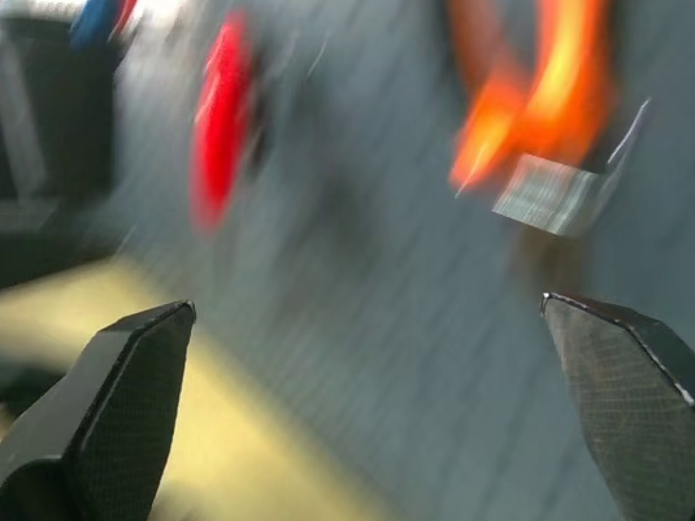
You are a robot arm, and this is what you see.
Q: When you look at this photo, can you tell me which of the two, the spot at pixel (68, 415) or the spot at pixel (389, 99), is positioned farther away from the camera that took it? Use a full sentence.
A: Seen from the camera, of the spot at pixel (68, 415) and the spot at pixel (389, 99) the further one is the spot at pixel (389, 99).
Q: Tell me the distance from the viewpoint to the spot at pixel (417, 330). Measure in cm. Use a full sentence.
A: The estimated depth of the spot at pixel (417, 330) from the camera is 27 cm.
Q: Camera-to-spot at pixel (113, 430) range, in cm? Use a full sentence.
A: The estimated depth of the spot at pixel (113, 430) from the camera is 7 cm.
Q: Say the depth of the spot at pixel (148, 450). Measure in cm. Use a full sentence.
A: The spot at pixel (148, 450) is at a depth of 8 cm.
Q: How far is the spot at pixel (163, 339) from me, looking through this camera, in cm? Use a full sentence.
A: The estimated depth of the spot at pixel (163, 339) from the camera is 8 cm.
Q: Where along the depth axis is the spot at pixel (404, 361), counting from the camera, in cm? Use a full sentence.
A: Along the camera's viewing axis, the spot at pixel (404, 361) is 29 cm out.
